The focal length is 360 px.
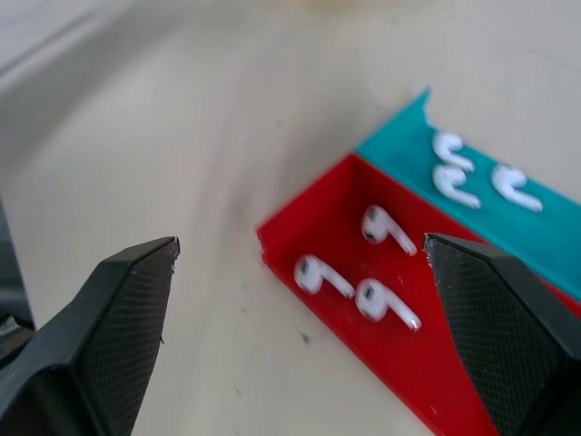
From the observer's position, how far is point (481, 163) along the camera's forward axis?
0.761 feet

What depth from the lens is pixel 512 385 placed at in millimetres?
65

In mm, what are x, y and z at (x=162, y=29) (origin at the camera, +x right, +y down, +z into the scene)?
(-132, -201, 382)

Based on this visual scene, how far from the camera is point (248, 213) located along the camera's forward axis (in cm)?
23.9

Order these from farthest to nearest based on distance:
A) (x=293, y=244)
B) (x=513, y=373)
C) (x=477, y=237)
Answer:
(x=293, y=244)
(x=477, y=237)
(x=513, y=373)

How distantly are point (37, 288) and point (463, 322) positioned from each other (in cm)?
25.1

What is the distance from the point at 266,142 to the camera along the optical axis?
0.893ft

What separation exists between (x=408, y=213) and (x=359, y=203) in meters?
0.032

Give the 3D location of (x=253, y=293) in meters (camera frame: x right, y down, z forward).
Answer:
(-0.019, 0.045, 0.209)

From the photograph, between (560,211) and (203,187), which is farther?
(203,187)

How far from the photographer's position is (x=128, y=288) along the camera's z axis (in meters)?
0.070

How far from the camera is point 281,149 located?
0.267m

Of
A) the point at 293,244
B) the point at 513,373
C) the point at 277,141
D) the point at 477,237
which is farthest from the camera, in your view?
the point at 277,141

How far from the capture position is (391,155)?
23.6 cm

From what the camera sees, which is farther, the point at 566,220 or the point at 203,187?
the point at 203,187

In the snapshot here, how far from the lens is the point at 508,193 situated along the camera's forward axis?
0.214 meters

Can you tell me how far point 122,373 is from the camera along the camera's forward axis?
2.59 inches

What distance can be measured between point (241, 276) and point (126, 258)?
142 millimetres

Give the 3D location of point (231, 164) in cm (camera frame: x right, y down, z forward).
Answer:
(-4.0, -3.8, 26.4)

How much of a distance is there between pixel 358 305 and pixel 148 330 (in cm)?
13.1

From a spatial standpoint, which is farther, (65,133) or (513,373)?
(65,133)

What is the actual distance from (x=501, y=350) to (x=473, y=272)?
0.017 meters

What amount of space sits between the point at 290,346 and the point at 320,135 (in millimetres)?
153
